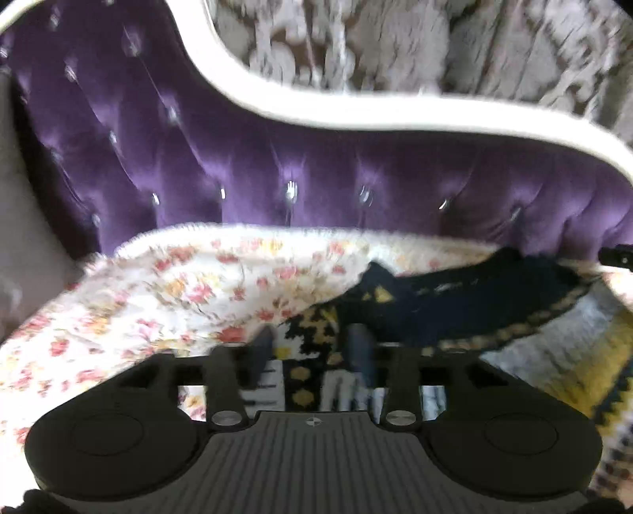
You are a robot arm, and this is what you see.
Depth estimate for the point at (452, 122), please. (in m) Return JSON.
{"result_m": 0.29}
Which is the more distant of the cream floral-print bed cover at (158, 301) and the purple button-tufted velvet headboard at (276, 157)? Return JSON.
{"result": "purple button-tufted velvet headboard"}
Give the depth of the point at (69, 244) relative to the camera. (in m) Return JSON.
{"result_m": 0.31}
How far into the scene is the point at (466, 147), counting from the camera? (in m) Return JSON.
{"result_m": 0.29}
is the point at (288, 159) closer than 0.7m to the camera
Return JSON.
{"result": true}
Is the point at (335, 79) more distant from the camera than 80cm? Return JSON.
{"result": false}
